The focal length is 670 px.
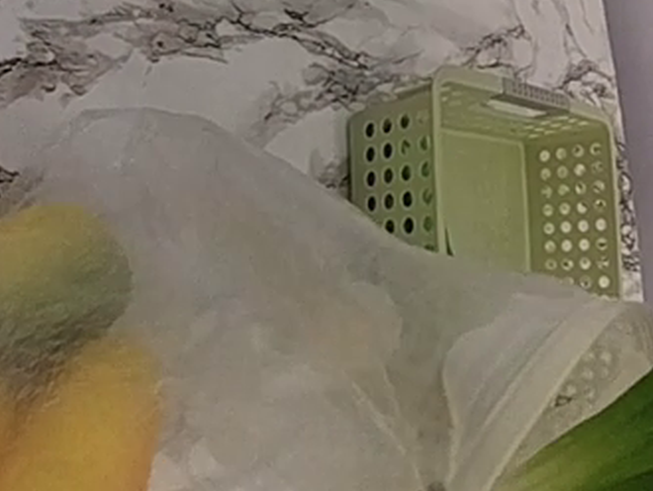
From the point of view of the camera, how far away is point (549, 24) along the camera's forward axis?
0.579 m

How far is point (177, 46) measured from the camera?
34.5cm

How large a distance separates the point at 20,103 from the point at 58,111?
0.064ft

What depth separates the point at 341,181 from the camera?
0.414 metres

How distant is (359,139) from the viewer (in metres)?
0.407

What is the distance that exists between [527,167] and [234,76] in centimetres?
27.6

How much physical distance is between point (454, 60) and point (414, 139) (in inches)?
6.03

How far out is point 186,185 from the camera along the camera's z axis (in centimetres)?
33.7

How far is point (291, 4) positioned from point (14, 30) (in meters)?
0.174

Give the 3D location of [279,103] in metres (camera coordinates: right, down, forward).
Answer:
(-0.028, -0.082, 0.388)

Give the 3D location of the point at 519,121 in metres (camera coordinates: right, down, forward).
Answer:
(0.144, -0.092, 0.478)

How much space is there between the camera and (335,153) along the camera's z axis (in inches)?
16.23

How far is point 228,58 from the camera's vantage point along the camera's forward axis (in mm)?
365

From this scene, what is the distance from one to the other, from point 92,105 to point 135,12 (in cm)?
5.6

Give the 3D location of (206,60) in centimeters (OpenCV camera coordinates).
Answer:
(-6.8, -10.0, 35.7)

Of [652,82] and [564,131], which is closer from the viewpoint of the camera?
[564,131]

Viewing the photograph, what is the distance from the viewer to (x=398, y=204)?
380mm

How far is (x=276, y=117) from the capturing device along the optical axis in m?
0.385

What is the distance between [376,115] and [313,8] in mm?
82
